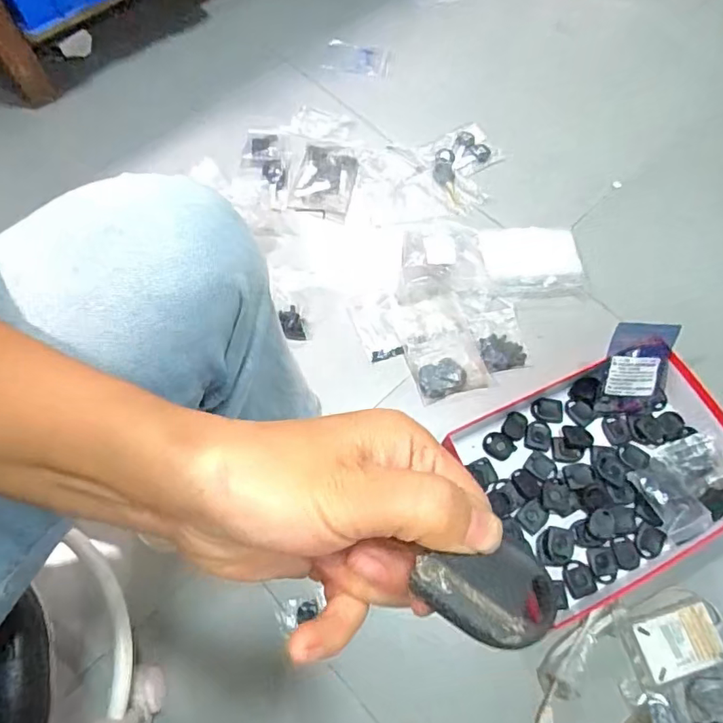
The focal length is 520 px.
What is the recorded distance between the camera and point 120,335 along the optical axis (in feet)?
0.769

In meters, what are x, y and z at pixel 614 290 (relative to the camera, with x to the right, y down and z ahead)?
(0.378, -0.106, 0.781)

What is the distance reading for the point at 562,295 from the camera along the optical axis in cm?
75.2

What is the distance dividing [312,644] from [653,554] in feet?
1.983

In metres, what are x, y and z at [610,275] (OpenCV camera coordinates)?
(0.377, -0.131, 0.793)

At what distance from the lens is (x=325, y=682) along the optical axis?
0.562 m

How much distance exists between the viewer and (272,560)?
0.580ft

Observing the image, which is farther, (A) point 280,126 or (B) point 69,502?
(A) point 280,126

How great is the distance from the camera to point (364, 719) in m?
0.532

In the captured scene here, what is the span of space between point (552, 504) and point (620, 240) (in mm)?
443

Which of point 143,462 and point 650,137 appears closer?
point 143,462

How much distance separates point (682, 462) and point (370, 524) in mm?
632

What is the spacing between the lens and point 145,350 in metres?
0.240

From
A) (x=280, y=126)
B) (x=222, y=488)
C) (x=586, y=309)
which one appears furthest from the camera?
(x=280, y=126)

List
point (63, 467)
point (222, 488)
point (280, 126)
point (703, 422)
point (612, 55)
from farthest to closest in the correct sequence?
1. point (612, 55)
2. point (280, 126)
3. point (703, 422)
4. point (63, 467)
5. point (222, 488)

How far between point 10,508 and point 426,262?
0.576m

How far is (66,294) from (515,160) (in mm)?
789

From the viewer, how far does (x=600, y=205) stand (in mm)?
831

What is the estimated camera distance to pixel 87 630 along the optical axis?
574mm

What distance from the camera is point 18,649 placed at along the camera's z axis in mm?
368

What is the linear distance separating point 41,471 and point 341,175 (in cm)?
72.4

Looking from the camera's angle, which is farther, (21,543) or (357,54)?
(357,54)

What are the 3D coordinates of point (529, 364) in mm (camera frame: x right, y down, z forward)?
(231, 4, 721)
